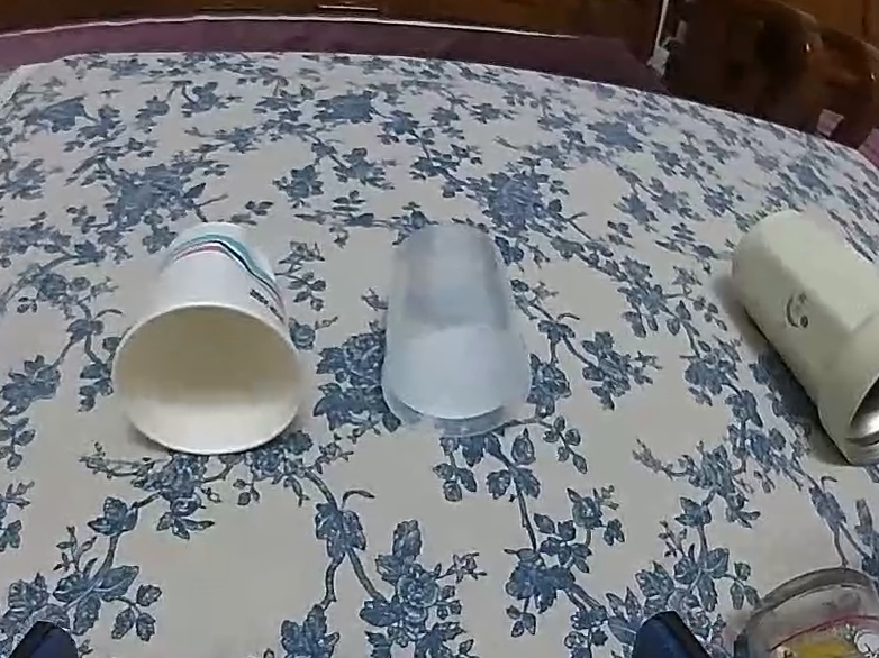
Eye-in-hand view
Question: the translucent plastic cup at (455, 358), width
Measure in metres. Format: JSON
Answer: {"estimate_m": 0.055}

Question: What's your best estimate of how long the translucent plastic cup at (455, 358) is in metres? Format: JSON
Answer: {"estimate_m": 0.094}

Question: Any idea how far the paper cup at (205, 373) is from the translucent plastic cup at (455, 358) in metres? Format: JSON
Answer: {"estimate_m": 0.099}

